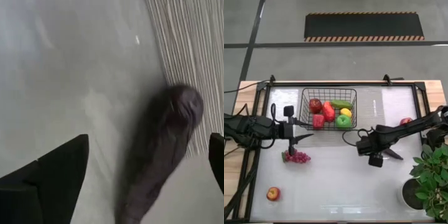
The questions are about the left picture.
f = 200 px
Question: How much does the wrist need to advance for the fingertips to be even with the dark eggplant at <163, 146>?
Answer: Approximately 0.030 m.

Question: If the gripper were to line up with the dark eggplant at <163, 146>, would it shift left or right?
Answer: That's right.

